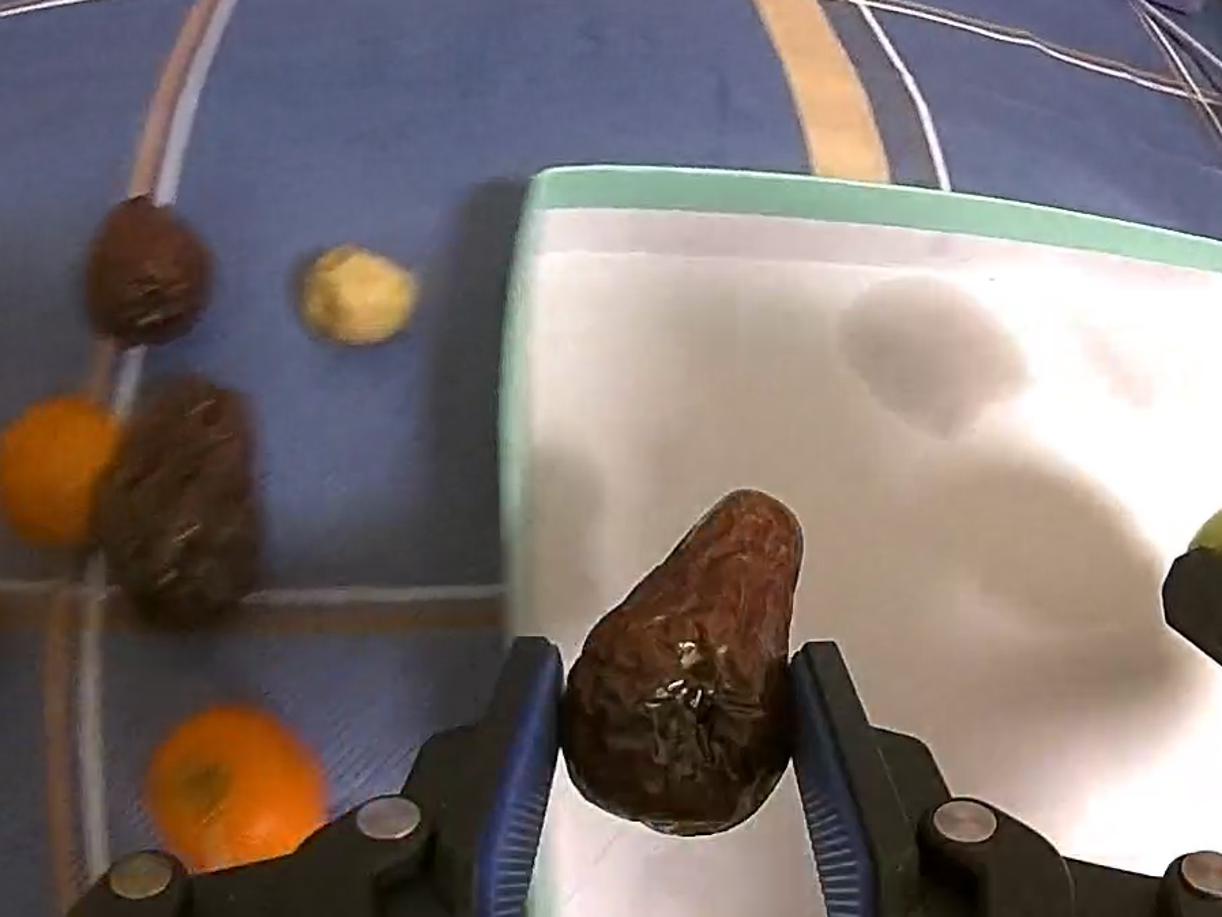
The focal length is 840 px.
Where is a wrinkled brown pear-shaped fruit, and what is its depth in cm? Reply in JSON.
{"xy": [687, 681], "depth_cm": 10.8}
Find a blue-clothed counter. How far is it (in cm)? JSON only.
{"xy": [408, 55], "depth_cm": 23.7}
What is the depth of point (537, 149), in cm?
22.6
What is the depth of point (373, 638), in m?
0.168
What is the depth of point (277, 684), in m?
0.159
